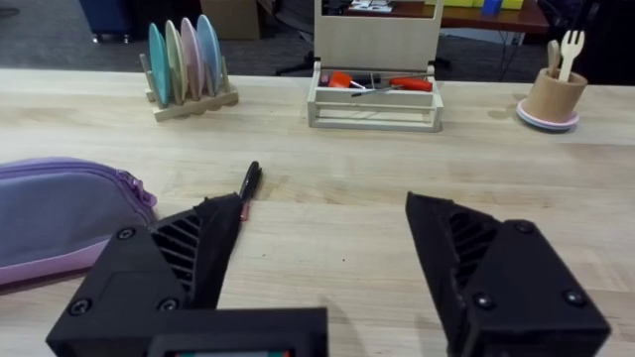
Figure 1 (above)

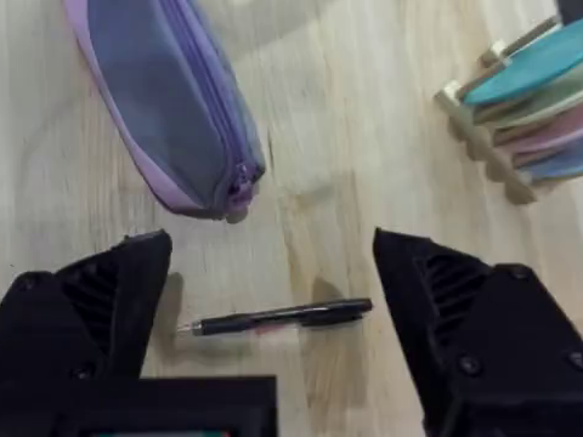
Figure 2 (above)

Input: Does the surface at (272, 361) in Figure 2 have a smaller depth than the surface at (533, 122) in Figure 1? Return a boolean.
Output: True
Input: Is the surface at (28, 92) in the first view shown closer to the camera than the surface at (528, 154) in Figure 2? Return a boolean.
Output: False
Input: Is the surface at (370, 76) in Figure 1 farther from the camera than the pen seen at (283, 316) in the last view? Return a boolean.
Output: True
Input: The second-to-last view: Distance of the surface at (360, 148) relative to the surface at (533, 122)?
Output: 24.8 cm.
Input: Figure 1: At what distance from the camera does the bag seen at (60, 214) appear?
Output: 30.7 cm.
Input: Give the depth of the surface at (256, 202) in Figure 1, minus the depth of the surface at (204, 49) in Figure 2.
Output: 16.1 cm.
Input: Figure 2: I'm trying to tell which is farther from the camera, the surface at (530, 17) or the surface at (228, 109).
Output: The surface at (530, 17).
